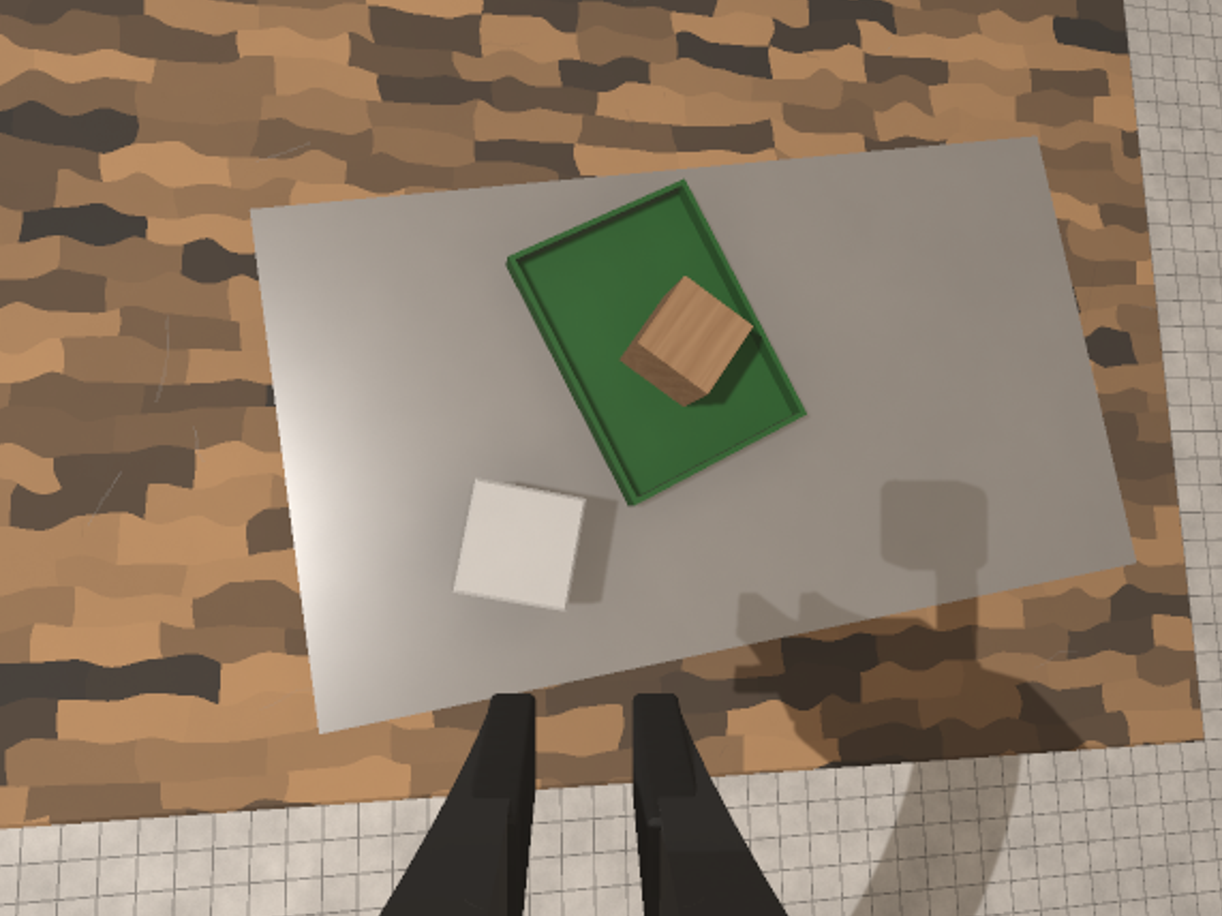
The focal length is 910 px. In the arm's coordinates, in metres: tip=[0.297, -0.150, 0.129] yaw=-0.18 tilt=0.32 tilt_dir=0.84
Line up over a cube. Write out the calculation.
Cube: pixel (518, 544)
Spot straight below the gripper: (488, 623)
Gap right in the picture ≈ 0.008 m
Gap up in the picture ≈ 0.031 m
Picture right, in the arm's axes = (cos(yaw), sin(yaw)) = (cos(-0.18), sin(-0.18)) = (0.984, -0.179)
Picture up, in the arm's axes = (-sin(yaw), cos(yaw)) = (0.179, 0.984)
Move = gap right × picture right + gap up × picture up = 0.008 × (0.984, -0.179) + 0.031 × (0.179, 0.984) = (0.013, 0.029) m
Target = tip + move = (0.297, -0.150) + (0.013, 0.029) = (0.310, -0.121) m
Distance to move = √(0.013² + 0.029²) = 0.032 m
Lined up already (within 0.02 m)? 0.032 ≥ 0.02, so no
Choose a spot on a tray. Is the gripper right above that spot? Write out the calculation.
Tray: pixel (606, 309)
Spot straight below the gripper: (488, 623)
Gap right in the picture ≈ 0.047 m
Gap up in the picture ≈ 0.131 m
Picture right, in the arm's axes = (cos(yaw), sin(yaw)) = (cos(-0.18), sin(-0.18)) = (0.984, -0.179)
Picture up, in the arm's axes = (-sin(yaw), cos(yaw)) = (0.179, 0.984)
Move = gap right × picture right + gap up × picture up = 0.047 × (0.984, -0.179) + 0.131 × (0.179, 0.984) = (0.070, 0.120) m
Target = tip + move = (0.297, -0.150) + (0.070, 0.120) = (0.367, -0.030) m
Distance to move = √(0.070² + 0.120²) = 0.139 m
Lined up (within 0.02 m)? 0.139 ≥ 0.02, so no
